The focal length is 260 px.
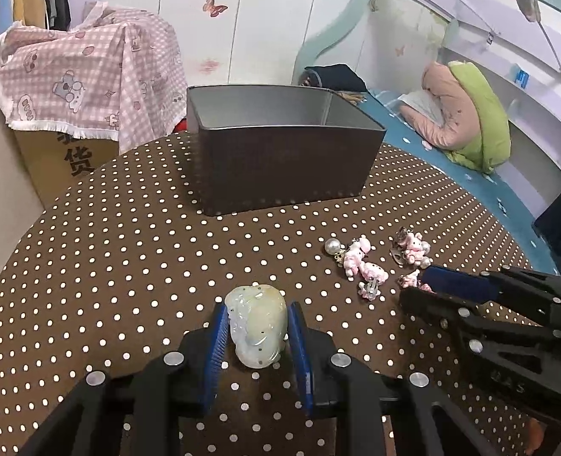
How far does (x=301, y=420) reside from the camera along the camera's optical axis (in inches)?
4.07

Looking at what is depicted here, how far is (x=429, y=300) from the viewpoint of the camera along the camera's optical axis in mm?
137

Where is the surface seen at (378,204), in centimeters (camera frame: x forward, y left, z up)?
(23.4, -9.2, 2.2)

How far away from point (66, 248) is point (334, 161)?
0.683 ft

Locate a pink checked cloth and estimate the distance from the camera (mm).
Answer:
(89, 73), 440 mm

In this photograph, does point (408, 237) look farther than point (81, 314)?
Yes

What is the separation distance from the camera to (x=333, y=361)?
7.6 cm

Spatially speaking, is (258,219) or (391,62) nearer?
(258,219)

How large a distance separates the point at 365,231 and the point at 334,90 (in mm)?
1309

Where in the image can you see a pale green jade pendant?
(256,326)

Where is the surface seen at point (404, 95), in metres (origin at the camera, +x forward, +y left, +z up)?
(1.339, -0.771, 0.812)

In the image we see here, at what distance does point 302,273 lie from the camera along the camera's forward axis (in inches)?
6.55

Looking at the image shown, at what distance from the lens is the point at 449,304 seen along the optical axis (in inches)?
4.92

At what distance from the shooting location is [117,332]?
0.375 feet

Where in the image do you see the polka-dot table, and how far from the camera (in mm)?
(122, 264), 144 mm

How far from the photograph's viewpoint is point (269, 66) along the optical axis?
1.33m

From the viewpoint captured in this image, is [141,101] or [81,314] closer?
[81,314]

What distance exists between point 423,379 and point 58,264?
20.9cm

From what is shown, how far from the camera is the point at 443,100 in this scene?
3.770 feet

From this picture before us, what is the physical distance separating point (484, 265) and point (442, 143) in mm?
1272

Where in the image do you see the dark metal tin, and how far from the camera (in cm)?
[284, 158], 17.3 cm
